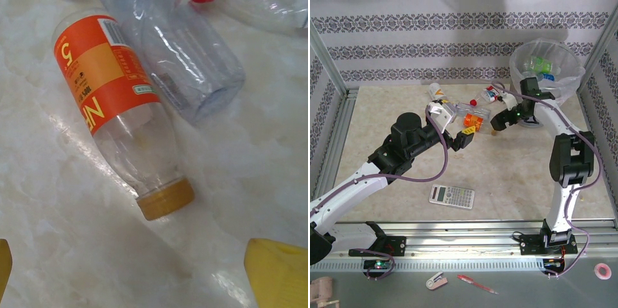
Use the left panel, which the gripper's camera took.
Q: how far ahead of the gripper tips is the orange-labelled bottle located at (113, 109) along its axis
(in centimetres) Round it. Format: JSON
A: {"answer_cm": 10}
